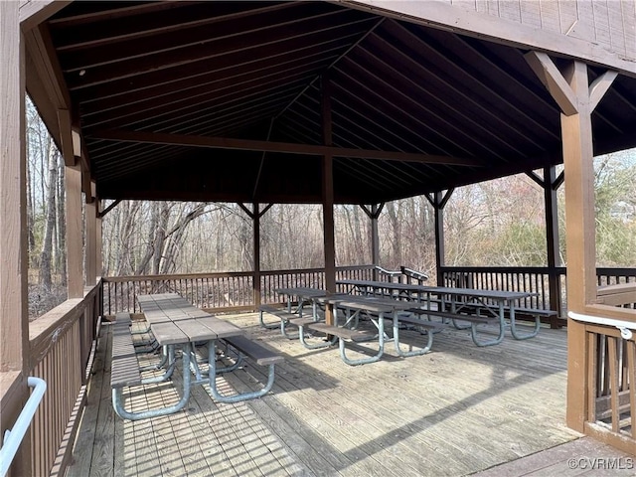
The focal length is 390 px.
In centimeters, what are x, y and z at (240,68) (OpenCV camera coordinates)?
(-88, -196, 445)

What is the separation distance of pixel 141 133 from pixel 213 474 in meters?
4.08

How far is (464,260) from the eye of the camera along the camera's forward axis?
16.0 metres

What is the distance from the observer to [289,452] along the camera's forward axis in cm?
249

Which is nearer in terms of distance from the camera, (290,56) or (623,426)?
(623,426)

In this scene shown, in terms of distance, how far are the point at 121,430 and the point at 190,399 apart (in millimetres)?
691

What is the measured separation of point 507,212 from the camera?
15094mm

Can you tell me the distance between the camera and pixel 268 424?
2.94 m

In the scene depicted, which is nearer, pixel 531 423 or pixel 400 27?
pixel 531 423

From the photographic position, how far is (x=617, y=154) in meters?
12.1

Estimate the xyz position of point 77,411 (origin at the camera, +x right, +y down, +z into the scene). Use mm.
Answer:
(-1836, 1321, 2951)

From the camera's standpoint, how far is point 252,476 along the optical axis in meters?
2.23

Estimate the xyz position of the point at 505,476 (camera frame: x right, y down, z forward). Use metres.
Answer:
(1.02, 1.30, 2.12)

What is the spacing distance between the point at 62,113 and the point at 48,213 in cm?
937

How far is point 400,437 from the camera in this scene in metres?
2.64

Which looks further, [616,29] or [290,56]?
[290,56]

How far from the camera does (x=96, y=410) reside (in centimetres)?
333

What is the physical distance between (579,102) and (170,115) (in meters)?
4.66

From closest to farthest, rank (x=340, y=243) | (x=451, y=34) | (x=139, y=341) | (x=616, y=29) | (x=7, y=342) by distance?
(x=7, y=342)
(x=616, y=29)
(x=451, y=34)
(x=139, y=341)
(x=340, y=243)

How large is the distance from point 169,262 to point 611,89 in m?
14.0

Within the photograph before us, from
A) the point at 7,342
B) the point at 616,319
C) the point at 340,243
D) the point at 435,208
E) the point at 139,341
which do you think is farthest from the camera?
the point at 340,243

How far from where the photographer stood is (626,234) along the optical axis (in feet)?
37.8

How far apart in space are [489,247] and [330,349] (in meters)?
12.0
